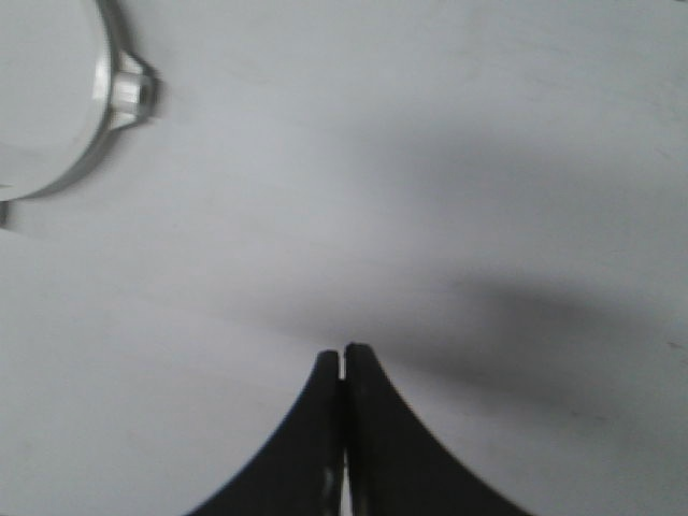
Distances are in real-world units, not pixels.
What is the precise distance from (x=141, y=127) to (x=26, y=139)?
0.190ft

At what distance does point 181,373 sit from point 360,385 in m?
0.20

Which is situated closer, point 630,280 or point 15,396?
point 630,280

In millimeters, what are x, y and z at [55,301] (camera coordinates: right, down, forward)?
(-144, 28, 270)

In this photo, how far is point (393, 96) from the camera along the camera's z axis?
0.24 m

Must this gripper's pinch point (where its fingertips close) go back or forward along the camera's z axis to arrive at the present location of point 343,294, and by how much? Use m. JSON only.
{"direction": "forward", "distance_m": 0.141}

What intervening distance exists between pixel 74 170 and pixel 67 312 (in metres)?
0.07

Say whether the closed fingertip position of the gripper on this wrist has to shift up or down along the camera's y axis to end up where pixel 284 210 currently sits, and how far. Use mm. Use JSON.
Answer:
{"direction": "up", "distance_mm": 49}

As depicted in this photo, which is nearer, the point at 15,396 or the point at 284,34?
the point at 284,34

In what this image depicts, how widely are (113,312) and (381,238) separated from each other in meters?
0.14

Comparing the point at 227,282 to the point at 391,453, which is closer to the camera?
the point at 391,453

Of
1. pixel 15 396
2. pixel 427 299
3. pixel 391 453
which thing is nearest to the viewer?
pixel 391 453

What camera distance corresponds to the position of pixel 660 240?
0.24m

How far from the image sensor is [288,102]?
0.24 meters

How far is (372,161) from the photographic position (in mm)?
246

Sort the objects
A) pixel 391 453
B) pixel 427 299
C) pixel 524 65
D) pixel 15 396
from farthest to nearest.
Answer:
pixel 15 396
pixel 427 299
pixel 524 65
pixel 391 453

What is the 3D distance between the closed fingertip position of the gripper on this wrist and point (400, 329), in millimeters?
146

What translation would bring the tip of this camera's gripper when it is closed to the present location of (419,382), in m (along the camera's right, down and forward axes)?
(0.036, 0.036, 0.147)

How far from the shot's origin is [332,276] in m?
0.26

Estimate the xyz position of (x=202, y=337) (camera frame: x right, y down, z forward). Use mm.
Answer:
(-69, 46, 266)

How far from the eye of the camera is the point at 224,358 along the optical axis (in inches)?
10.51

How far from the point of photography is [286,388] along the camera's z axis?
0.27 metres

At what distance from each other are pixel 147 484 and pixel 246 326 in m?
0.10

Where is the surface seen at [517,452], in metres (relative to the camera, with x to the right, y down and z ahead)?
(0.089, 0.103, 0.267)

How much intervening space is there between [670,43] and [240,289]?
22.2cm

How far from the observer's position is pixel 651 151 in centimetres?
23.9

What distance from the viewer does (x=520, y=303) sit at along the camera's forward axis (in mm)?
254
